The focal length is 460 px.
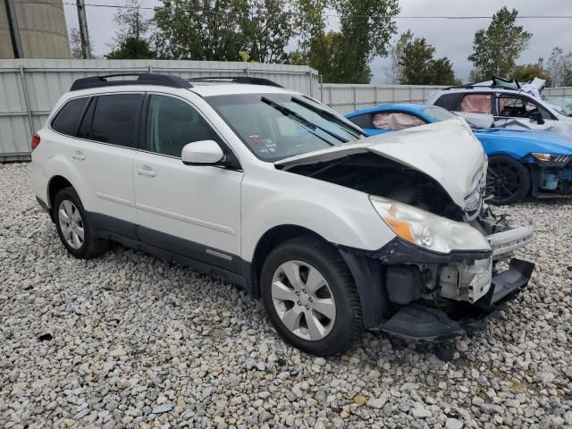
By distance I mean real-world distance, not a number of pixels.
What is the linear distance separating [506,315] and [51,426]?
9.99 feet

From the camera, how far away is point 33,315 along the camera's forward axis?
3652 millimetres

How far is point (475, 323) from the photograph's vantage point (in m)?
2.70

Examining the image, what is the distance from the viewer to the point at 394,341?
3.10m

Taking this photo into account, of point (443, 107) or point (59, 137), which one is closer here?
point (59, 137)

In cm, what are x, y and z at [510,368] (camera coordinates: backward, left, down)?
(-281, -138, 94)

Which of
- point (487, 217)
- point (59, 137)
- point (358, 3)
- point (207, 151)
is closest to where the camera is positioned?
point (207, 151)

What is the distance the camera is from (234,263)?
127 inches

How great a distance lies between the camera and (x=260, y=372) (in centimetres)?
286

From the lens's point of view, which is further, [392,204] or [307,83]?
[307,83]

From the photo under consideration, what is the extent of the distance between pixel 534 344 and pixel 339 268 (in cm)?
149

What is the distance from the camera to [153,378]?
282 cm

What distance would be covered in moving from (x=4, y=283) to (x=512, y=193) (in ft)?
21.0

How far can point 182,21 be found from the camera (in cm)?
4034

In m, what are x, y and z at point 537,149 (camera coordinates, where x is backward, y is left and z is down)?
(-6.25, -3.43, -0.88)

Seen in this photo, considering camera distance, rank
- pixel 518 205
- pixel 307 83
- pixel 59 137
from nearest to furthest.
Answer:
pixel 59 137 → pixel 518 205 → pixel 307 83

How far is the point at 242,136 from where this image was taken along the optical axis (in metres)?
3.24

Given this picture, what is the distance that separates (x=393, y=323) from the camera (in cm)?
261

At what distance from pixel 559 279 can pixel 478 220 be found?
130 cm

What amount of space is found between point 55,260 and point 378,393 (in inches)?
143

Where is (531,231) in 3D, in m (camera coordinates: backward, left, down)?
(-3.21, -1.72, 0.12)

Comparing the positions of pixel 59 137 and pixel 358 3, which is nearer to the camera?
pixel 59 137

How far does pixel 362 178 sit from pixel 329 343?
112cm
